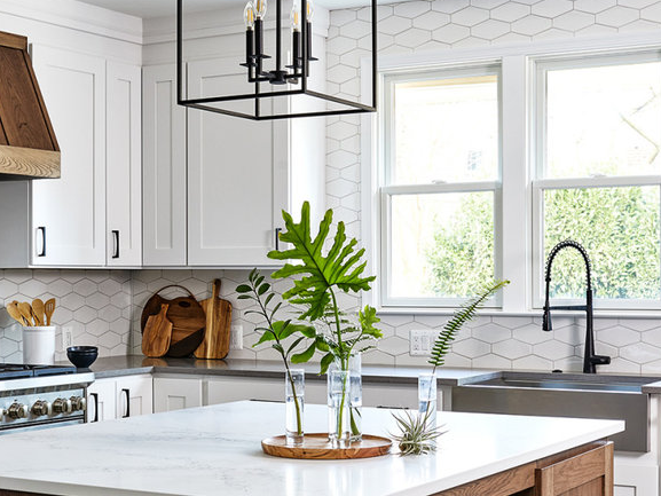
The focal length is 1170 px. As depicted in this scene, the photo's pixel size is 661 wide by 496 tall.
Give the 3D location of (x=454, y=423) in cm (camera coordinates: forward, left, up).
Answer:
(323, -34, -49)

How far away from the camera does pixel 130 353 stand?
615 cm

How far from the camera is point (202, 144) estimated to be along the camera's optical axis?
5.70 meters

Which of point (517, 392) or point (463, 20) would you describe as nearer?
point (517, 392)

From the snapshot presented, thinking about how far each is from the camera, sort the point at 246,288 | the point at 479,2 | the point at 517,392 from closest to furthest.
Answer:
the point at 246,288 < the point at 517,392 < the point at 479,2

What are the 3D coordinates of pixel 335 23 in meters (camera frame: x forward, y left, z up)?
(5.81, -0.02, 1.11)

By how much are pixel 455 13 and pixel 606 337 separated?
1667mm

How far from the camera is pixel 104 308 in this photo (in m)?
6.04

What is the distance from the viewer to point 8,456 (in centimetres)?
262

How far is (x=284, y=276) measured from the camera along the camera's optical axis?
2.58m

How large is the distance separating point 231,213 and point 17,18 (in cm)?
133

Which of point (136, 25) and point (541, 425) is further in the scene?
point (136, 25)

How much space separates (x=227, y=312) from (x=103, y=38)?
1485 mm

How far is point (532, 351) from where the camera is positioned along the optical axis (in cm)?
528

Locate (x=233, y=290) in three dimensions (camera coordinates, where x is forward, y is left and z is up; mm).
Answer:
(5965, 500, -218)

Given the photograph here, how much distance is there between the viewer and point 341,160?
5.78 m

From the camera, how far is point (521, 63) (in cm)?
536

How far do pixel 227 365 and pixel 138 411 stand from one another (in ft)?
1.53

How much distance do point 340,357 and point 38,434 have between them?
850 mm

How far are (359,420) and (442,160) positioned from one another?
9.71ft

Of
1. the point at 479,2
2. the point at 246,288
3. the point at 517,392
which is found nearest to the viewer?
the point at 246,288

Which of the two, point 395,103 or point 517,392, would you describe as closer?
point 517,392

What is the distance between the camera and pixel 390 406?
4.90 m
